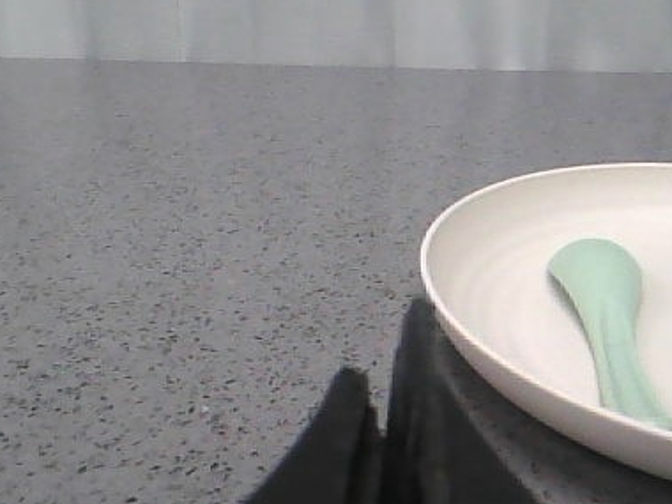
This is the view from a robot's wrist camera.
What's the range from the camera to the green spoon near column 610, row 319? Answer in a sentence.
It's about 30 centimetres away.
Pick the farther one: the surface at column 483, row 197 or the surface at column 416, row 191. Answer in a sentence.
That's the surface at column 416, row 191.
Would you say the surface at column 41, row 299 or the surface at column 25, row 503 is farther from the camera? Answer in a sentence.
The more distant is the surface at column 41, row 299.
is the surface at column 78, row 213 closer than 20 centimetres to the camera
Answer yes or no.
No.
Looking from the camera, how much further away is the surface at column 236, row 170 than the surface at column 565, row 326? Tell me briefly.
18 centimetres farther.
I'm wondering how far the green spoon near column 610, row 319 is from the surface at column 236, row 170. Answer in a sentence.
They're about 26 centimetres apart.
What's the distance between the surface at column 483, row 197 and the surface at column 41, row 299? Tell me briefly.
Close to 18 centimetres.
